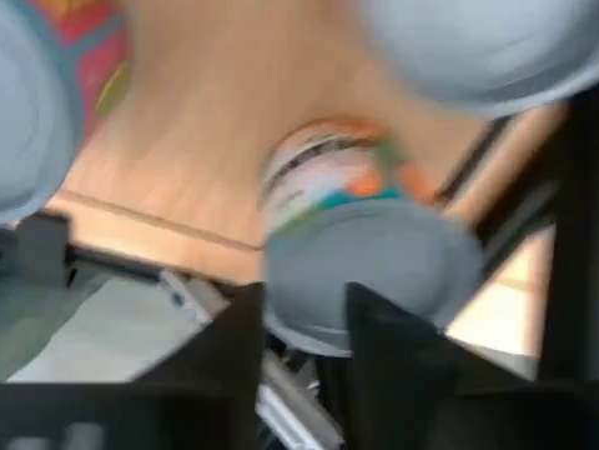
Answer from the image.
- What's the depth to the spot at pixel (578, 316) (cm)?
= 11.2
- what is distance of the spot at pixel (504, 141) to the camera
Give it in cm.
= 21.0
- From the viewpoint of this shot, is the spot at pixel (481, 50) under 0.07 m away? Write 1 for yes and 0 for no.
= 0
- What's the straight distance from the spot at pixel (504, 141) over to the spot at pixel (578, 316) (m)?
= 0.122
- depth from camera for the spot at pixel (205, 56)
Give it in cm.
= 13.3
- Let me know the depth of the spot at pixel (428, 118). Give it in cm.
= 15.3
